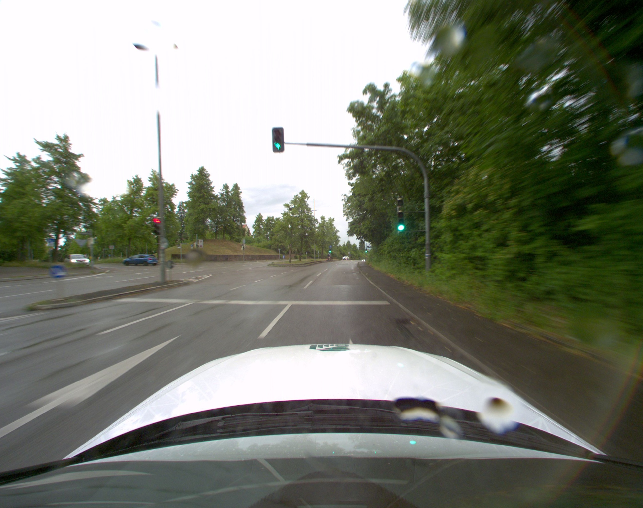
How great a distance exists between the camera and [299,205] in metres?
38.4

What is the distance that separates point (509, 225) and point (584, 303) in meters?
2.54

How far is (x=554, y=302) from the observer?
440 cm

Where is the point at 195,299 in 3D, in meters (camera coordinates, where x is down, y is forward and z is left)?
(1.57, 8.19, 4.45)

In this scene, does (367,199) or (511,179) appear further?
(367,199)

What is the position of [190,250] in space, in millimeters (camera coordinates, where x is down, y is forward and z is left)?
(-454, 45739, 25816)

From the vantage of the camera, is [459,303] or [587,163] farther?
[459,303]

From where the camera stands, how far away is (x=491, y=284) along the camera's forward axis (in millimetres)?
5685

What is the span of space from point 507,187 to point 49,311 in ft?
39.1

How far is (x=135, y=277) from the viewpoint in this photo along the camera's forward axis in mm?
15649

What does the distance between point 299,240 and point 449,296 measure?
31.7m

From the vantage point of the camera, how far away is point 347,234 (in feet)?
106

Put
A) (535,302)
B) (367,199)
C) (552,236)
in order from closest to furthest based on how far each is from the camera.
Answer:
(535,302) → (552,236) → (367,199)

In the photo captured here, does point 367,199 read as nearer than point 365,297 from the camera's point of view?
No

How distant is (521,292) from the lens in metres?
5.33

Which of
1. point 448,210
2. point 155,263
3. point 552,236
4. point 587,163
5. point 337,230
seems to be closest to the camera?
point 587,163

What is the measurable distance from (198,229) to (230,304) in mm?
48961

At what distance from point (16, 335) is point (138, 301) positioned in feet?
10.8

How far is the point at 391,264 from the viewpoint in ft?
58.7

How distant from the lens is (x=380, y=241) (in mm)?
28221

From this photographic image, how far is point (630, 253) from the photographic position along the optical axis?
3.51 m

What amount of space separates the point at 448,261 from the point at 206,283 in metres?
11.6

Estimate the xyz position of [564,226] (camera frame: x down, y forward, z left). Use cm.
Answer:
(-52, 486, -482)
